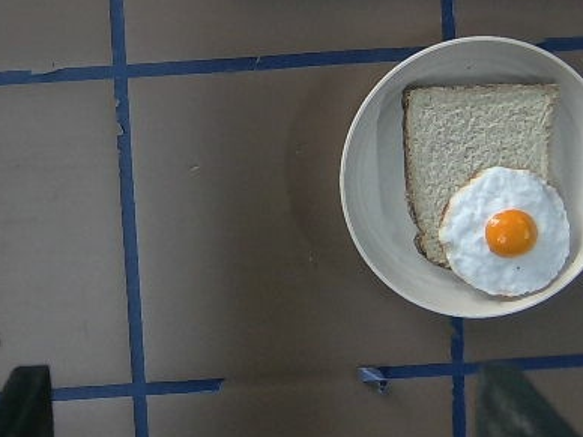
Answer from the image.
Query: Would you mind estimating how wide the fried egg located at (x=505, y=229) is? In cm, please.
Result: 9.3 cm.
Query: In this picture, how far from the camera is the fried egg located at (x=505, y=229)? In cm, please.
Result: 48.6 cm.
